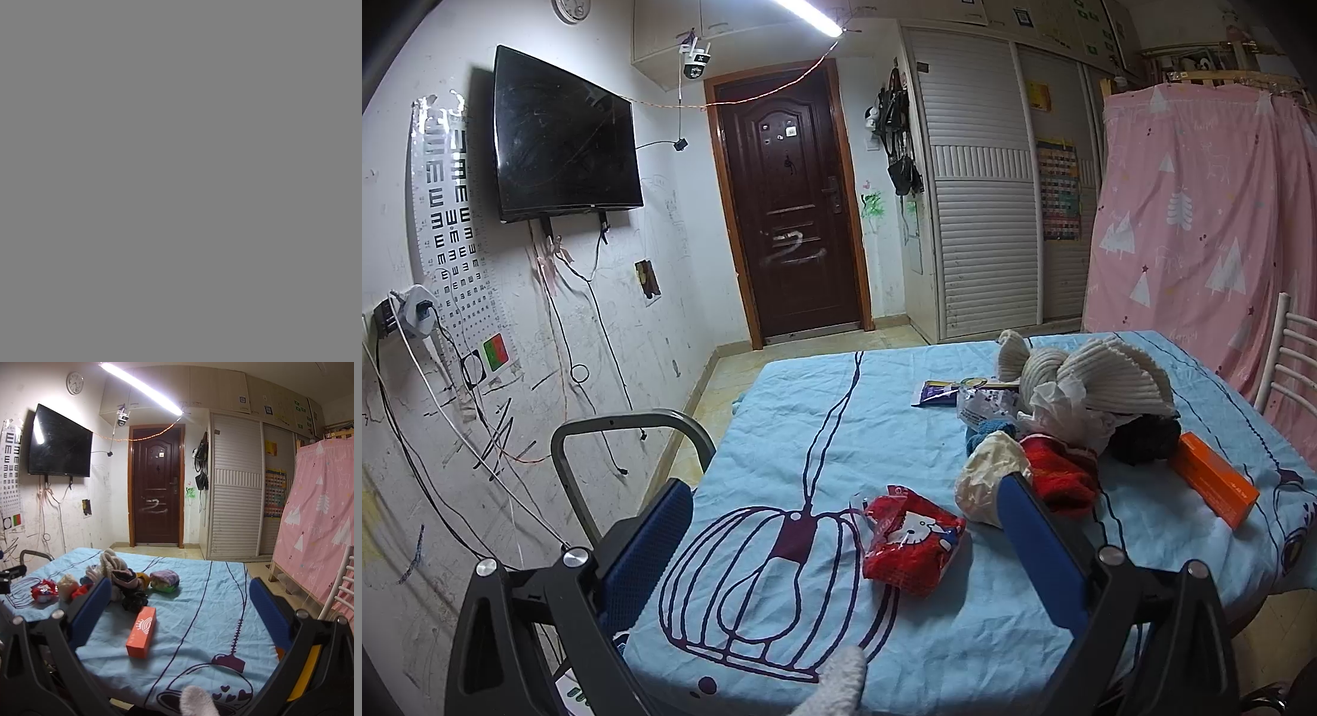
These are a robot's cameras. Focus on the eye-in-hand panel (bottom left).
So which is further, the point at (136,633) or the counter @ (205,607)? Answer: The counter @ (205,607).
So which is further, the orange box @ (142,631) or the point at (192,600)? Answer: The point at (192,600).
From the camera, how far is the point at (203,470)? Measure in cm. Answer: 201.5 centimetres.
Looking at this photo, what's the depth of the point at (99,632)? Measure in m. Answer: 0.212 metres.
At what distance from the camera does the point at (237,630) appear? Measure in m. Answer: 0.227 metres.
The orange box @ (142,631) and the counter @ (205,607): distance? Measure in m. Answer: 0.136 metres.
